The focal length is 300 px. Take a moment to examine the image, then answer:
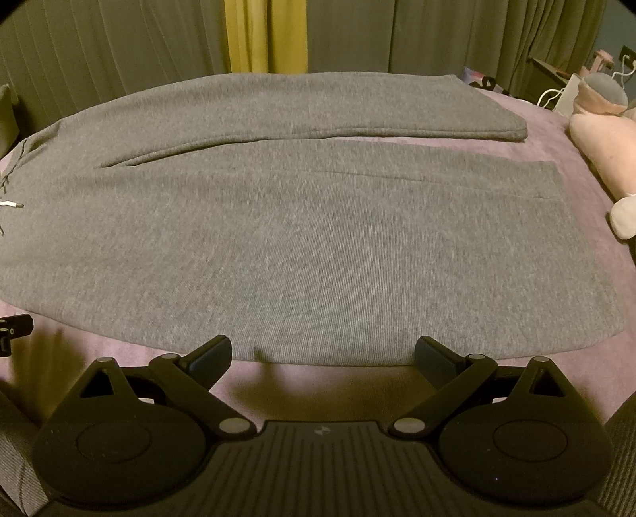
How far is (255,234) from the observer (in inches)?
9.22

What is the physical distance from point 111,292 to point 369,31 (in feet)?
3.81

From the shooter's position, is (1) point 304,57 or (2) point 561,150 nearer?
(2) point 561,150

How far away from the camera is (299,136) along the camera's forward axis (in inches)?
12.12

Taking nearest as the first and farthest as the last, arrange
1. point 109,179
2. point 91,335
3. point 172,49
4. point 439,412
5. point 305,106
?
point 439,412 < point 91,335 < point 109,179 < point 305,106 < point 172,49

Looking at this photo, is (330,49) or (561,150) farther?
(330,49)

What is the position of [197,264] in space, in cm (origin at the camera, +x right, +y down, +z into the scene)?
(-10.1, -0.5, 21.9)

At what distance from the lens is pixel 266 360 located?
0.607 feet

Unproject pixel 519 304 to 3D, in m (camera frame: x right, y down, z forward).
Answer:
(0.163, 0.028, 0.208)

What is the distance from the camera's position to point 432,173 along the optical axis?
0.28m

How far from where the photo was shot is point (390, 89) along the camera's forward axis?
1.270 feet

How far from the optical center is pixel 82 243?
0.738ft

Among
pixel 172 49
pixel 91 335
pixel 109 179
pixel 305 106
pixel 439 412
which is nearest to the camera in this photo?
pixel 439 412

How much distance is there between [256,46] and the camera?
2.729ft

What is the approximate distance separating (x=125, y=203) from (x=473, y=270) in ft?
1.11

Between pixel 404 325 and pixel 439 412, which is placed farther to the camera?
pixel 404 325

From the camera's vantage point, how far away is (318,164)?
279 millimetres

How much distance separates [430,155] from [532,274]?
0.17 metres

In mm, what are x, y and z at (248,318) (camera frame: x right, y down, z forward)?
(-54, 33, 199)

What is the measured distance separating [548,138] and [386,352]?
48.3 centimetres

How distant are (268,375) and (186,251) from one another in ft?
0.40

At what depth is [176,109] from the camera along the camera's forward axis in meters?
0.35

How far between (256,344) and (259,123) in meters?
0.26
